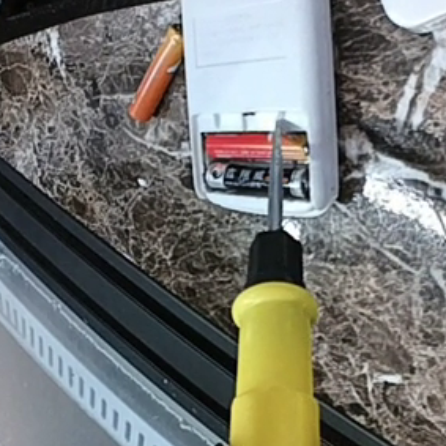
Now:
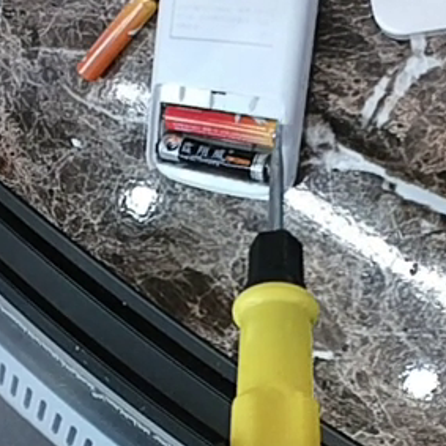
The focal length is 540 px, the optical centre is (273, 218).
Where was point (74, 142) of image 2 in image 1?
[140, 182]
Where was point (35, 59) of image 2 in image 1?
[98, 107]
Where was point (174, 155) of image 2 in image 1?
[219, 182]
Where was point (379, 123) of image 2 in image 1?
[414, 125]
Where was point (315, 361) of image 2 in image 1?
[385, 386]
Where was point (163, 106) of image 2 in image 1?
[203, 136]
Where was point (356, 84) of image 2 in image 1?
[386, 87]
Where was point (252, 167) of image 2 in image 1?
[291, 184]
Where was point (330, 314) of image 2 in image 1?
[393, 335]
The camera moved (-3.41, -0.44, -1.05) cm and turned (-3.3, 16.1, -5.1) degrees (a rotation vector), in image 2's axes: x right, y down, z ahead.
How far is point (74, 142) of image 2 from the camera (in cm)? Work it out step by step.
Match in image 1: (140, 182)
Lens distortion: too large to triangulate
Depth by eye ≈ 21.7 cm
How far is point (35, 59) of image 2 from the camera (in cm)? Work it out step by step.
Match in image 1: (98, 107)
Lens distortion: too large to triangulate
Depth by eye ≈ 21.5 cm
